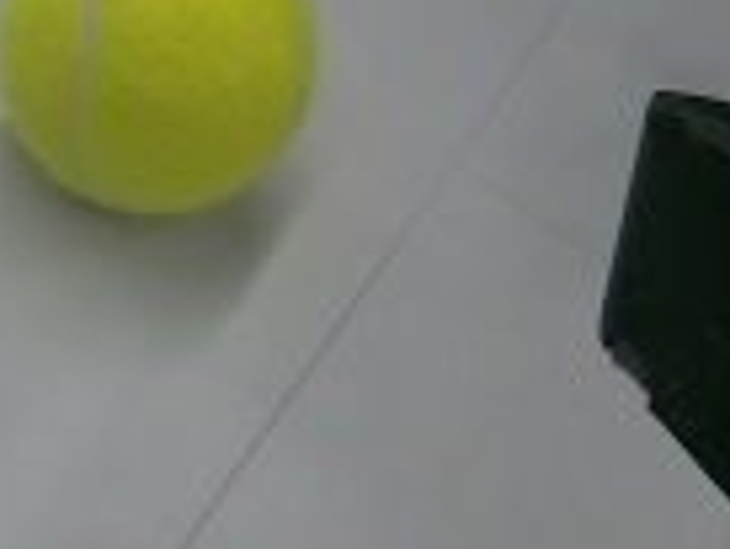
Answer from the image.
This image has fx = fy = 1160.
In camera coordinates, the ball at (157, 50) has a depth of 21.2 centimetres.
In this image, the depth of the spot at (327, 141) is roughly 29.6 centimetres.
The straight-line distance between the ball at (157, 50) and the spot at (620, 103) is 17.4 centimetres.
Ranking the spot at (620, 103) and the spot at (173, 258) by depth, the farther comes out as the spot at (620, 103).
